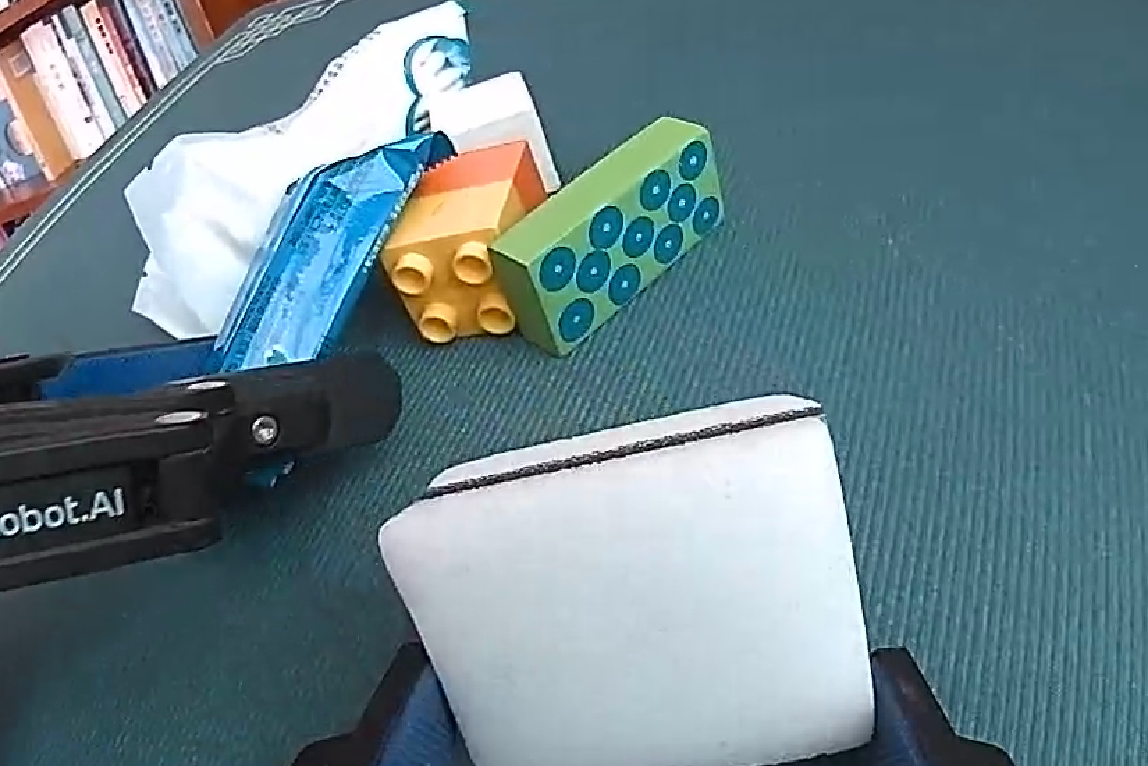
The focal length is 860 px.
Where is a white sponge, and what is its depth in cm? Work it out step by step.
Pixel: (633, 595)
Edges: (426, 651), (855, 563)
Size in pixels = √((855 - 426)² + (651 - 563)²) = 438 px
Physical size ≈ 5.7 cm
Distance from the camera = focal length · physical size / size in pixels = 860 · 5.7 / 438 = 11.2 cm
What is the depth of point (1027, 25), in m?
0.26
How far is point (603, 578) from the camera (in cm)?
10.5
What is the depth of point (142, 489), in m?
0.11
